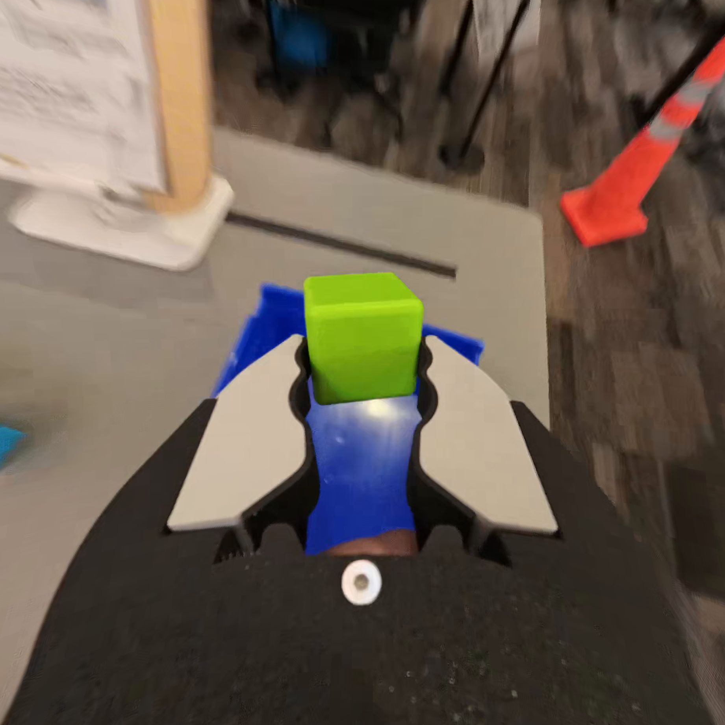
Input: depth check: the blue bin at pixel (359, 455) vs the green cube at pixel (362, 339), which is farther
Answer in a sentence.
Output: Of the blue bin at pixel (359, 455) and the green cube at pixel (362, 339), the one with the larger depth is the blue bin.
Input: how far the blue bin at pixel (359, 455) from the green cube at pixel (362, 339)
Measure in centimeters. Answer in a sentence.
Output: The real-world distance between the blue bin at pixel (359, 455) and the green cube at pixel (362, 339) is approximately 25.0 cm.
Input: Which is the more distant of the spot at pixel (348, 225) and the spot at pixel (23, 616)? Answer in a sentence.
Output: Between the spot at pixel (348, 225) and the spot at pixel (23, 616), the greater distance from the camera belongs to the spot at pixel (348, 225).
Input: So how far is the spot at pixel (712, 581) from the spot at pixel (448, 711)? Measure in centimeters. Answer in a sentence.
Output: A string stretched from the spot at pixel (712, 581) to the spot at pixel (448, 711) would measure 160.1 cm.
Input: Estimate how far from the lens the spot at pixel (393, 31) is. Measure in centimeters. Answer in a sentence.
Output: The distance from the camera to the spot at pixel (393, 31) is 130.3 cm.
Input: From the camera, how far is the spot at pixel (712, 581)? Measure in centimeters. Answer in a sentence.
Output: The spot at pixel (712, 581) is at a depth of 99.5 cm.
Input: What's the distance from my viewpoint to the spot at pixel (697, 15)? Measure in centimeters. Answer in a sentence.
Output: The camera is separated from the spot at pixel (697, 15) by 280.0 cm.
